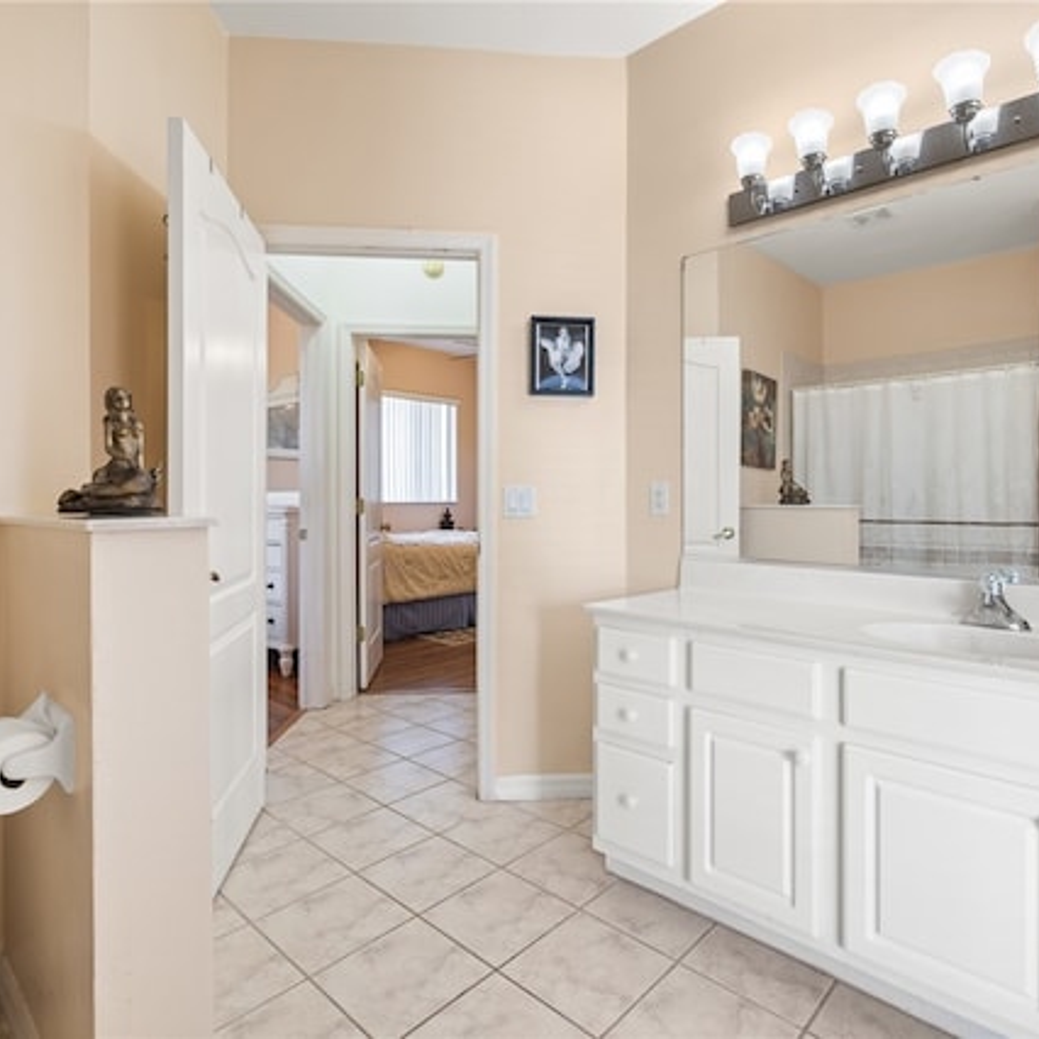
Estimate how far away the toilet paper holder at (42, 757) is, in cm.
106.1
